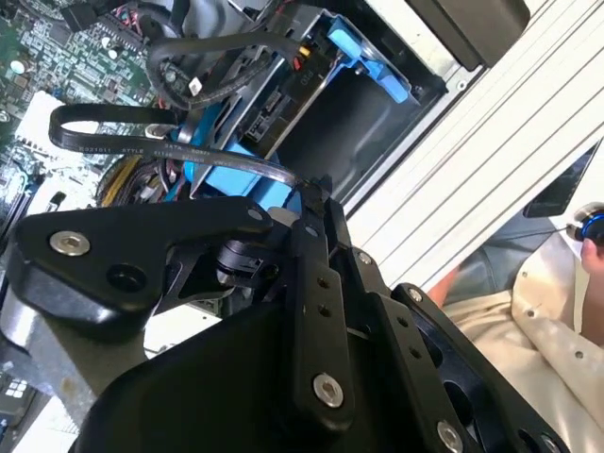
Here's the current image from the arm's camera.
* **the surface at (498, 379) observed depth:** 9 centimetres
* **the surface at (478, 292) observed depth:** 73 centimetres
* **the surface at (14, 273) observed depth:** 6 centimetres
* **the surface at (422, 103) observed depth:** 19 centimetres
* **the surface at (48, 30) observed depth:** 25 centimetres
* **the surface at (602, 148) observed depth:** 56 centimetres
